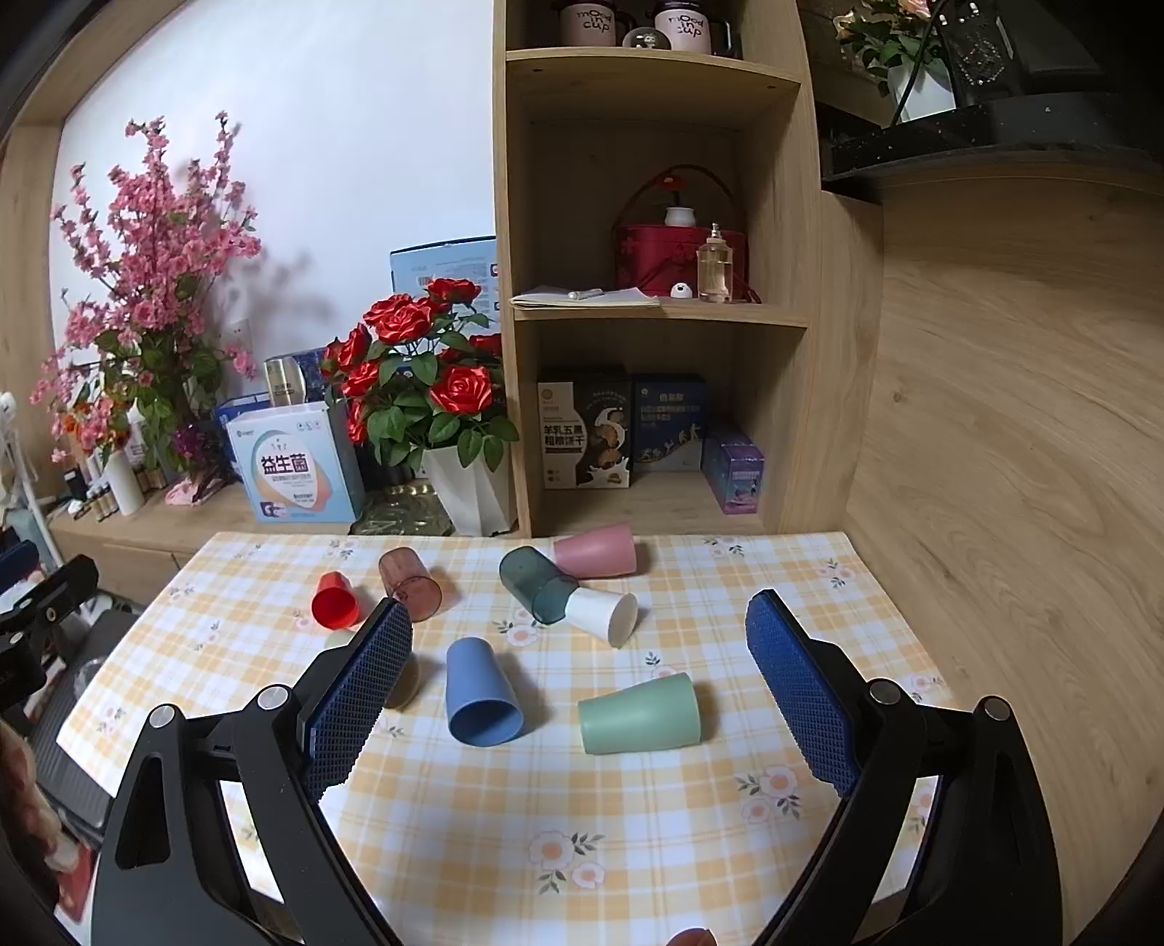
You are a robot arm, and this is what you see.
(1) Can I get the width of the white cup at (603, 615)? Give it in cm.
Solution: about 5.4 cm
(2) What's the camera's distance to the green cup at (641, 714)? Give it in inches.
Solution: about 14.2 in
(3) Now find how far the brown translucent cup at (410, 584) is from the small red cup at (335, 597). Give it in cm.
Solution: about 13.0 cm
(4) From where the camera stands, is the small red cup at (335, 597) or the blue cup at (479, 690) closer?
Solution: the blue cup
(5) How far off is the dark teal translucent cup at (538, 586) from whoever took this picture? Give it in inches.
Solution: about 20.7 in
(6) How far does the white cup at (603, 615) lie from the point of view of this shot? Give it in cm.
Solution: about 48.7 cm
